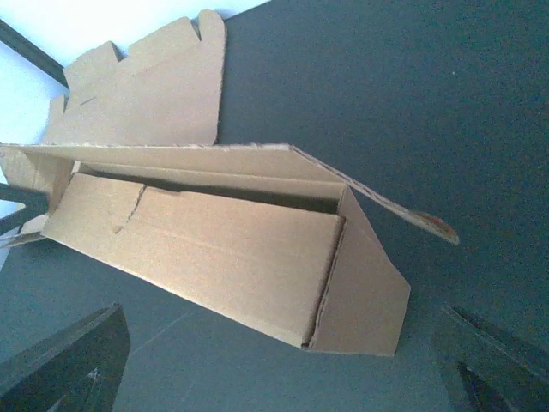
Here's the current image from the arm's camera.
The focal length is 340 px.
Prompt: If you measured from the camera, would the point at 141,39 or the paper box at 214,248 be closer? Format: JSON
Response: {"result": "paper box at 214,248"}

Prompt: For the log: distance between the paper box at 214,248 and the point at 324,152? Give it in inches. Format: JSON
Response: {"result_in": 10.1}

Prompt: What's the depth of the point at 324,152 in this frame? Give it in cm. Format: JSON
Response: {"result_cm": 39.7}

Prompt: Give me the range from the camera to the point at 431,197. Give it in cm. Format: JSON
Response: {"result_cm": 31.7}

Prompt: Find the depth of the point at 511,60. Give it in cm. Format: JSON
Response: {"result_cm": 33.2}

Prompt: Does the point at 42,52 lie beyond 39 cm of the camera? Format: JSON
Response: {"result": true}

